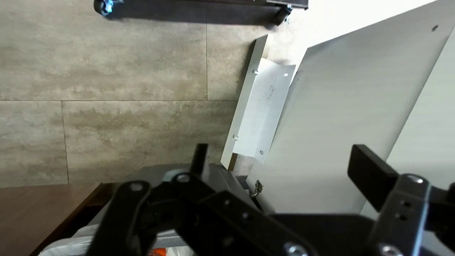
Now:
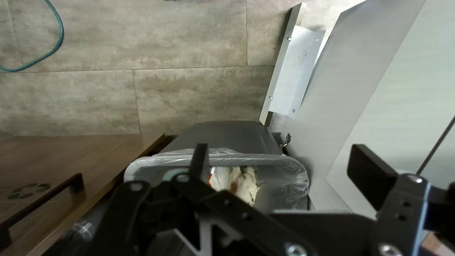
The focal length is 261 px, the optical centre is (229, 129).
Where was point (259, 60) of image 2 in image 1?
[221, 94]
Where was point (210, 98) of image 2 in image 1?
[163, 136]
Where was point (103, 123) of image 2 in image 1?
[16, 169]
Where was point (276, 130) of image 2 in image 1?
[240, 173]
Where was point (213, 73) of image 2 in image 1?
[167, 108]
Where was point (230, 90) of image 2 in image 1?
[187, 127]
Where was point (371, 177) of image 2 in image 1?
on the gripper
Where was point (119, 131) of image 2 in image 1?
[39, 180]
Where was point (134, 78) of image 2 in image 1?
[63, 112]
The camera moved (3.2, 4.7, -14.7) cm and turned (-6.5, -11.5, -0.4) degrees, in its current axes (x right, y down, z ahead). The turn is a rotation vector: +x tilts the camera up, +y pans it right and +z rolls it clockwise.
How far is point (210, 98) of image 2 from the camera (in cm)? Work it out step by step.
In image 1: (163, 136)
Lens distortion: small
Without the rotation = (163, 136) rotated by (6.5, 11.5, 0.4) degrees = (217, 106)
Parallax in y = 106 - 98 = 8 px, too small to triangulate
Estimated depth ≈ 105.6 cm
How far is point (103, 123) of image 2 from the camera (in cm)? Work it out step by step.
In image 1: (16, 169)
Lens distortion: small
Without the rotation = (16, 169) rotated by (6.5, 11.5, 0.4) degrees = (93, 135)
Parallax in y = 135 - 123 = 12 px
Pixels from centre = 135 - 129 = 6 px
Depth = (focal length · move down - pixels from centre · move ahead) / parallax = (261 · 4.7 - 6 · (-14.7)) / 12 = (1226.7 - (-88.2)) / 12 = 1314.9 / 12 = 109.6 cm
